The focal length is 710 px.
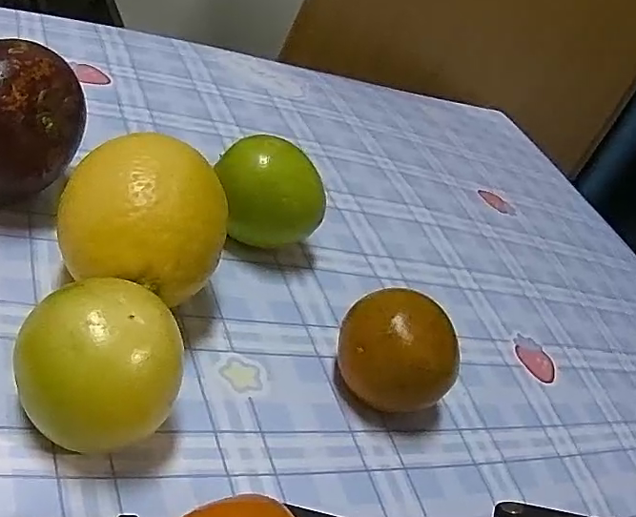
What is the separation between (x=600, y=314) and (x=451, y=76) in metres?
0.326

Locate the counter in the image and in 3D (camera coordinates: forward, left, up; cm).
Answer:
(571, 313), at (39.2, -14.7, -2.8)

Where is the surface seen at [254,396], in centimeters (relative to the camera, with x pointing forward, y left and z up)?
(23.2, 2.1, -4.5)

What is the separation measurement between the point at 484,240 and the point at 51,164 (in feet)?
0.846

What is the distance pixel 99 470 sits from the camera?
0.182 m

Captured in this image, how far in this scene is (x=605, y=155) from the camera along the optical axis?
26.65 inches

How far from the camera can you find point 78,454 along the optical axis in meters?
0.183

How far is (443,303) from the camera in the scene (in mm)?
332

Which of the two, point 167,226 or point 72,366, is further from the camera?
point 167,226

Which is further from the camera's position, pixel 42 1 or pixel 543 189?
pixel 42 1

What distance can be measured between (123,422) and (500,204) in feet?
1.152

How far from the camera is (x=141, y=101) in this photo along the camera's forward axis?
0.361 metres

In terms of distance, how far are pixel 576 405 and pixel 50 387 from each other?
0.814 ft

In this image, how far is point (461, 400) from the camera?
281 millimetres

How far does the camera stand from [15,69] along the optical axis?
219 millimetres

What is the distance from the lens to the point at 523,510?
0.608 ft

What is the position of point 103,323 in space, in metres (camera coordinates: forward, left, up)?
(0.170, 0.053, -0.016)

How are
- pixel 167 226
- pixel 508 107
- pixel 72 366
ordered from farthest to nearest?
pixel 508 107 → pixel 167 226 → pixel 72 366
